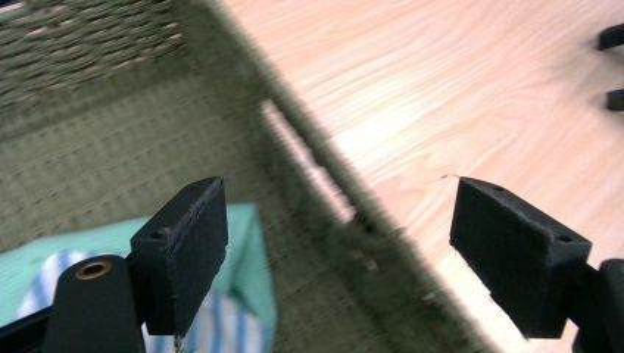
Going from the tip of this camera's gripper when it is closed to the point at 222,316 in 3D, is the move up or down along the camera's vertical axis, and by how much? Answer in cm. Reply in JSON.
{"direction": "down", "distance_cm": 7.4}

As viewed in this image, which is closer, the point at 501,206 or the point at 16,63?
the point at 501,206

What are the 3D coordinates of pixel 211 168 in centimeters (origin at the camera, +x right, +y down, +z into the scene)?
(-7.7, -0.6, 24.5)

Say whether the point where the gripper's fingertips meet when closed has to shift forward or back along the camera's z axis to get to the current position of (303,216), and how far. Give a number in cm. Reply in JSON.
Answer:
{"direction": "forward", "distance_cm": 10.2}

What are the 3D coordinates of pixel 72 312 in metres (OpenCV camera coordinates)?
(-0.039, 0.022, 0.052)

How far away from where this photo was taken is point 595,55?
0.363m

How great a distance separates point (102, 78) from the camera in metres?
0.269

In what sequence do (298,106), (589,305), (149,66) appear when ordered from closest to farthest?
(589,305), (298,106), (149,66)

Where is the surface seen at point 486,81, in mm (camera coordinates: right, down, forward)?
(178, -97, 324)

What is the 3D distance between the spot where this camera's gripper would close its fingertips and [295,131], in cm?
4.4

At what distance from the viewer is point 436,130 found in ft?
0.950

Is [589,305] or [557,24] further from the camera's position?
[557,24]

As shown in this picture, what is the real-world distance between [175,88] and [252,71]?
0.151 metres

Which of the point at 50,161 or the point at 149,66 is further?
the point at 149,66

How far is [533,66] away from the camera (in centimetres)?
34.3

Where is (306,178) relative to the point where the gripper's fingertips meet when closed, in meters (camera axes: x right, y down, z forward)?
(-0.013, -0.006, 0.064)

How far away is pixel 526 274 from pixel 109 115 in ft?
0.949

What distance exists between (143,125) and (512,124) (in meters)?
0.330

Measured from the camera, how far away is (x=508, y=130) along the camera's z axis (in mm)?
299

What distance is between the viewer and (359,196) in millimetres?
124

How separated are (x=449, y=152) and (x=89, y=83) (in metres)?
0.314

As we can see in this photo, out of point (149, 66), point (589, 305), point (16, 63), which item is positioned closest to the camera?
point (589, 305)

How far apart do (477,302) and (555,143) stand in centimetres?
17.9

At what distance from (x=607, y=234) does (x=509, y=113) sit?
129 mm

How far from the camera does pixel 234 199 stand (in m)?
0.236

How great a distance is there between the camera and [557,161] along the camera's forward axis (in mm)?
290

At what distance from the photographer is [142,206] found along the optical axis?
0.227 meters
